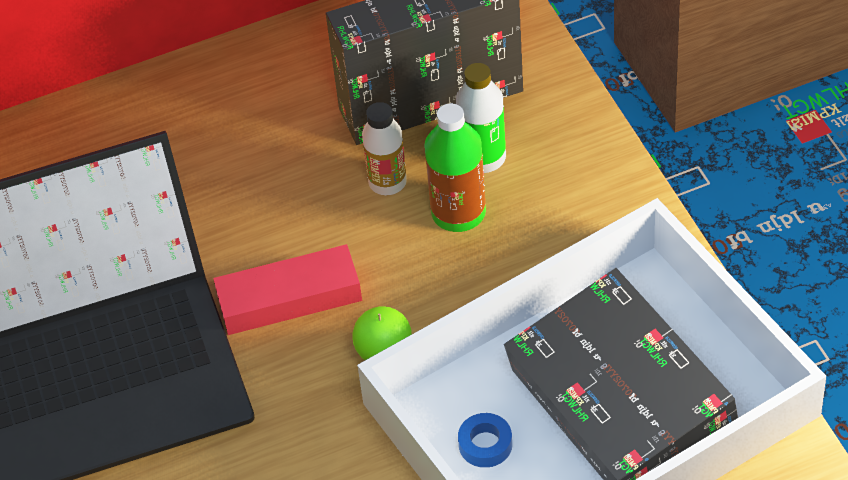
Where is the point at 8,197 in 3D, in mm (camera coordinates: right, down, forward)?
(-458, -47, 2434)

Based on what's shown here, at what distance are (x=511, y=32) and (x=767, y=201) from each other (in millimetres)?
1153

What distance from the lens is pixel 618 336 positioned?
93.97 inches

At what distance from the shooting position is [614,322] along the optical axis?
7.865 feet

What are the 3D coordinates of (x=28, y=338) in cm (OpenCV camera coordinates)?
(-45.0, 11.2, 251.7)

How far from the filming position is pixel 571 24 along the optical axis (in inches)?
155.50

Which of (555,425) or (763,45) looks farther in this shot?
(763,45)

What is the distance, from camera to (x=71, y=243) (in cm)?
248.6

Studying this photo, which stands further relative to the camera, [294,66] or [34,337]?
[294,66]

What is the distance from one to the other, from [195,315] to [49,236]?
0.619 feet

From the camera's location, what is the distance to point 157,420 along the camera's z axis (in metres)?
2.436

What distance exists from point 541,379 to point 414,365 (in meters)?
0.148

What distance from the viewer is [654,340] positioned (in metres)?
2.375

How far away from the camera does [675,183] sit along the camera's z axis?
370.7cm

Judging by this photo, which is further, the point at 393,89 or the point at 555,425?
the point at 393,89

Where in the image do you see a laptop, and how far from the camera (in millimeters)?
(106, 318), 2527 millimeters

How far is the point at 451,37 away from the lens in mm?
2600

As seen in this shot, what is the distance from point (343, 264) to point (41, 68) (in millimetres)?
494
